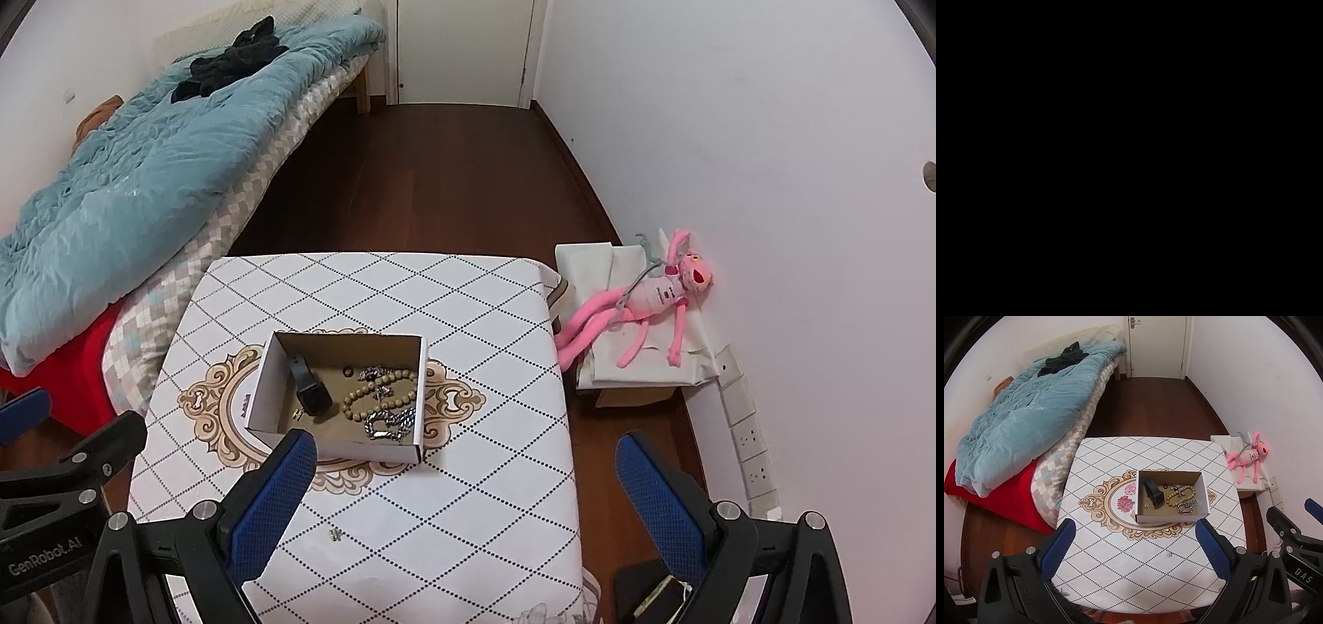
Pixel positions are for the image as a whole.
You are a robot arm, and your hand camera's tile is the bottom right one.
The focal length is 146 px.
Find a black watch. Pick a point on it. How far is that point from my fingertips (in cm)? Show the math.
Where the fingertips would meet: at (1134, 514), depth: about 13.1 cm
Black watch: at (1153, 495), depth: about 35.6 cm
Ahead = object depth - fingertip depth = 35.6 - 13.1 = 22.5 cm
Right of the fingertips: about 4.8 cm
Down from the fingertips: about 1.1 cm
Total distance = sqrt(ahead^2 + right^2 + down^2) = sqrt(22.5^2 + 4.8^2 + 1.1^2) = 23.0 cm
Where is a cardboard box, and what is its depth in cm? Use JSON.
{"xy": [1171, 517], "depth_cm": 31.8}
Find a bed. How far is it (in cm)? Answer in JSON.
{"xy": [1022, 430], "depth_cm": 36.0}
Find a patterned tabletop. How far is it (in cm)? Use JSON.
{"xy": [1133, 577], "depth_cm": 29.4}
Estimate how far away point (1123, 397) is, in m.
1.520
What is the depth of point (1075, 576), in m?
0.289
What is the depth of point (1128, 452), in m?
0.493
